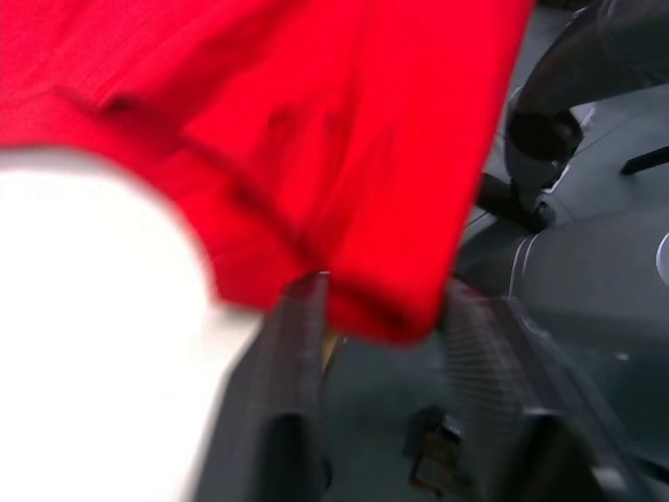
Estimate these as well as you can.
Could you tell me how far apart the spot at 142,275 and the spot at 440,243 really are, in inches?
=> Around 3.4 inches.
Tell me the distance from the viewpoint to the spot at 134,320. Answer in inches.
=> Roughly 4.7 inches.
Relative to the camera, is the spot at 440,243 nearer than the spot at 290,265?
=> Yep
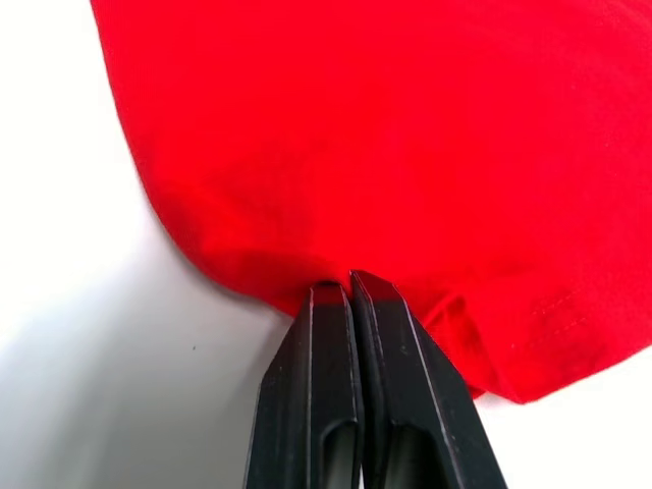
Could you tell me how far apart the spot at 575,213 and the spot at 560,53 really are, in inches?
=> Around 3.0 inches.
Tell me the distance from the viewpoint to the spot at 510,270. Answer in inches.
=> Roughly 4.2 inches.
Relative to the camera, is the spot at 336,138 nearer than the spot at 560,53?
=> Yep
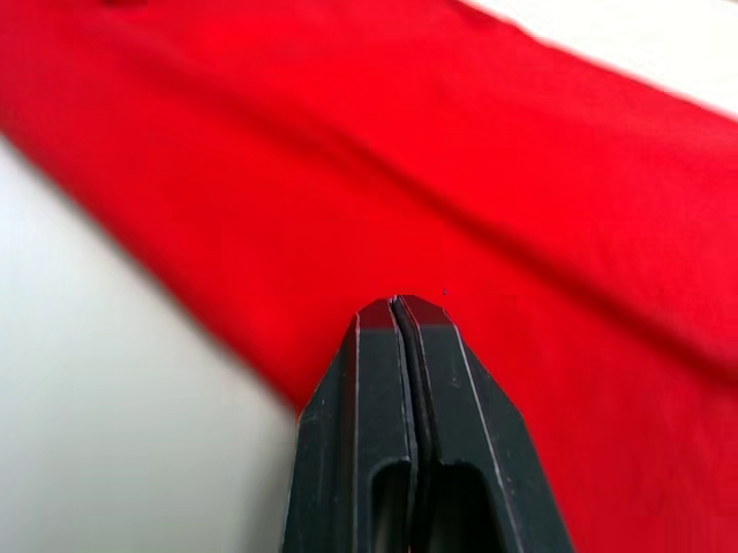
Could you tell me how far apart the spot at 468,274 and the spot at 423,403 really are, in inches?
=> Around 2.3 inches.
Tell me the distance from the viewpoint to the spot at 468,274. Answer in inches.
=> Roughly 4.5 inches.
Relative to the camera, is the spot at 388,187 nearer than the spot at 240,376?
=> Nope
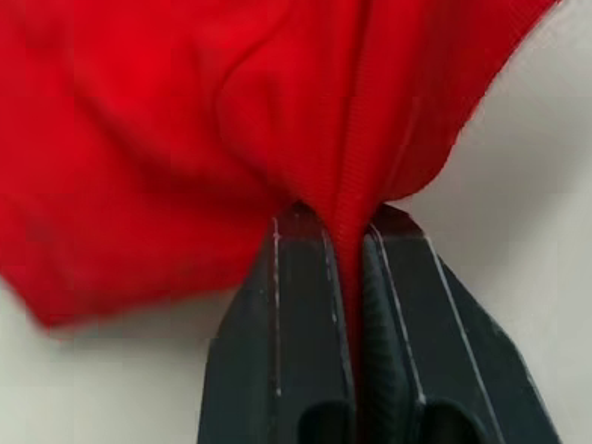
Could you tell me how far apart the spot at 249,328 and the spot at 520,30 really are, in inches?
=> Around 2.5 inches.
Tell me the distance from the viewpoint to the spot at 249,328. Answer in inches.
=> Roughly 2.6 inches.
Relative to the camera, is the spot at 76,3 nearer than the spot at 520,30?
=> Nope
